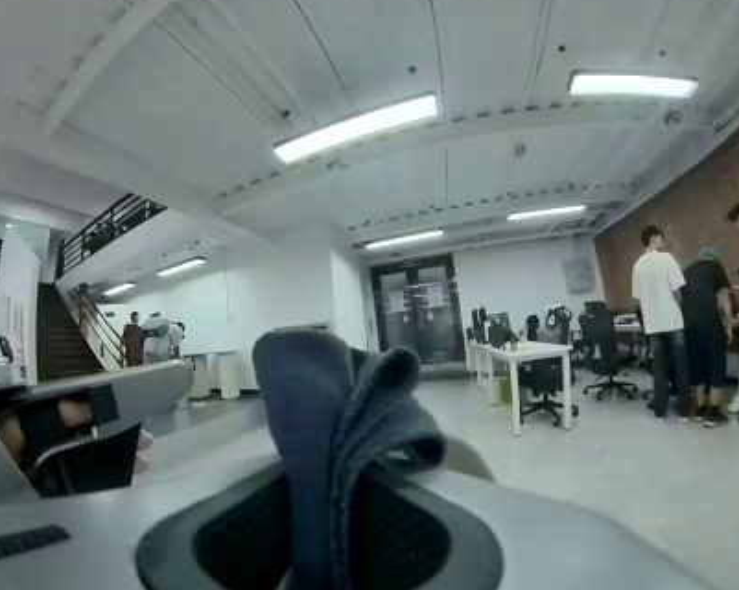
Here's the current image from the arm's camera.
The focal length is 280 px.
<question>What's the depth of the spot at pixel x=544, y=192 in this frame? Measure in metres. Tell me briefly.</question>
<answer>About 3.96 meters from the camera.</answer>
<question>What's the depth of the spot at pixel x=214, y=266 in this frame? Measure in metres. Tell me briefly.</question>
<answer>About 4.43 meters from the camera.</answer>
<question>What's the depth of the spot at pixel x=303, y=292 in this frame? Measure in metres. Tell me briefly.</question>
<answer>About 3.96 meters from the camera.</answer>
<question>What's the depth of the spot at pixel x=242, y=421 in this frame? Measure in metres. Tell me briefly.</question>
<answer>About 2.98 meters from the camera.</answer>
